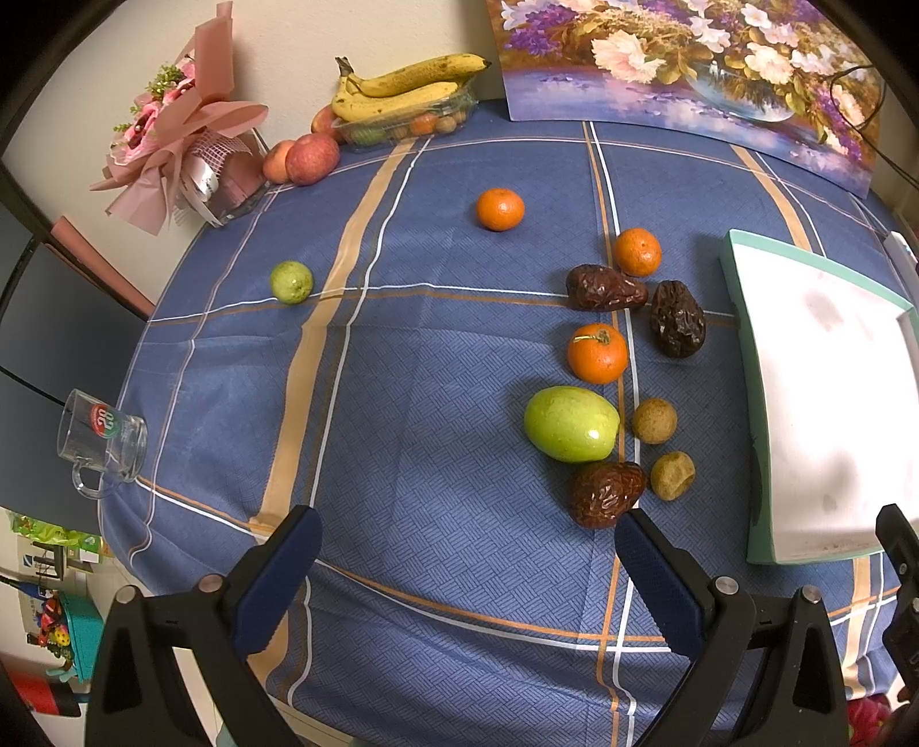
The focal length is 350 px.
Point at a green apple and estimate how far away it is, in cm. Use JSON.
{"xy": [569, 424], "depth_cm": 16.3}
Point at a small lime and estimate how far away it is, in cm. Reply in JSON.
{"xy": [292, 278], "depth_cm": 26.0}
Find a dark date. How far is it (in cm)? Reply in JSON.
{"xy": [595, 286], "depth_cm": 19.3}
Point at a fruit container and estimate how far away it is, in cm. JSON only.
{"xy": [441, 118], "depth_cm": 32.9}
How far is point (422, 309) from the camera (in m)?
0.25
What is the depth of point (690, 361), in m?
0.19
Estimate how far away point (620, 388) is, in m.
0.20
